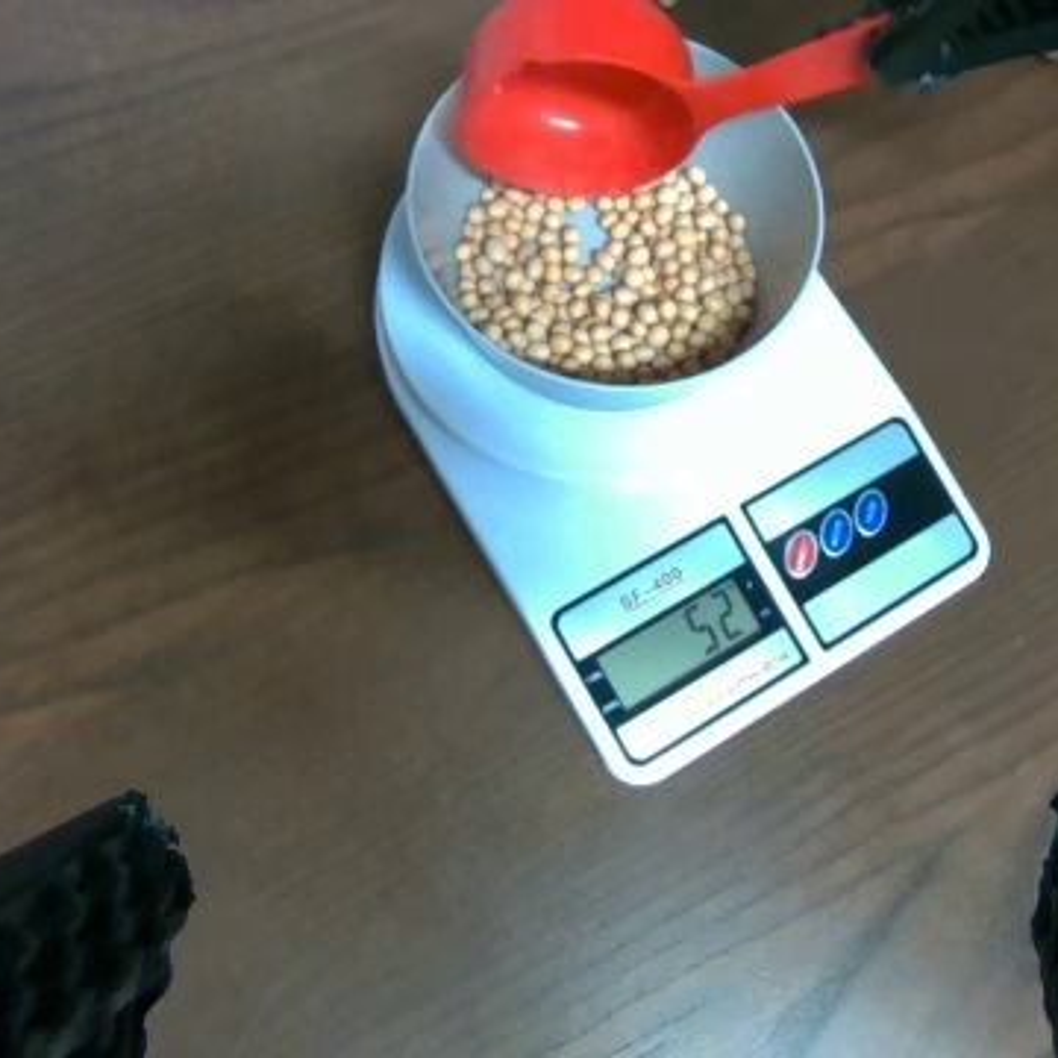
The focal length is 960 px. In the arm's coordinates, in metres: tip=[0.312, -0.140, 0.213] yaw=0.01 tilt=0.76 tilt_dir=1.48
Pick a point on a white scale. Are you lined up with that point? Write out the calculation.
White scale: pixel (724, 530)
Going straight down, the gripper lands at: (549, 840)
Offset right in the picture ≈ 0.054 m
Offset up in the picture ≈ 0.097 m
Picture right, in the arm's axes = (cos(yaw), sin(yaw)) = (cos(0.01), sin(0.01)) = (1.000, 0.010)
Picture up, in the arm's axes = (-sin(yaw), cos(yaw)) = (-0.010, 1.000)
Move = offset right × picture right + offset up × picture up = 0.054 × (1.000, 0.010) + 0.097 × (-0.010, 1.000) = (0.053, 0.098) m
Goal = tip + move = (0.312, -0.140) + (0.053, 0.098) = (0.365, -0.042) m
Length of the move = √(0.053² + 0.098²) = 0.111 m
Lined up (within 0.02 m)? 0.111 ≥ 0.02, so no
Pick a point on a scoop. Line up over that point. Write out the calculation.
Scoop: pixel (589, 104)
Going straight down, the gripper lands at: (549, 840)
Offset right in the picture ≈ 0.003 m
Offset up in the picture ≈ 0.190 m
Picture right, in the arm's axes = (cos(yaw), sin(yaw)) = (cos(0.01), sin(0.01)) = (1.000, 0.010)
Picture up, in the arm's axes = (-sin(yaw), cos(yaw)) = (-0.010, 1.000)
Move = offset right × picture right + offset up × picture up = 0.003 × (1.000, 0.010) + 0.190 × (-0.010, 1.000) = (0.001, 0.190) m
Goal = tip + move = (0.312, -0.140) + (0.001, 0.190) = (0.313, 0.050) m
Length of the move = √(0.001² + 0.190²) = 0.190 m
Lined up to begin with (within 0.02 m)? 0.190 ≥ 0.02, so no
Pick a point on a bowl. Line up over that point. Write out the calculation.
Bowl: pixel (750, 157)
Going straight down, the gripper lands at: (549, 840)
Offset right in the picture ≈ 0.056 m
Offset up in the picture ≈ 0.205 m
Picture right, in the arm's axes = (cos(yaw), sin(yaw)) = (cos(0.01), sin(0.01)) = (1.000, 0.010)
Picture up, in the arm's axes = (-sin(yaw), cos(yaw)) = (-0.010, 1.000)
Move = offset right × picture right + offset up × picture up = 0.056 × (1.000, 0.010) + 0.205 × (-0.010, 1.000) = (0.054, 0.206) m
Goal = tip + move = (0.312, -0.140) + (0.054, 0.206) = (0.366, 0.066) m
Length of the move = √(0.054² + 0.206²) = 0.213 m
Lined up to begin with (within 0.02 m)? 0.213 ≥ 0.02, so no
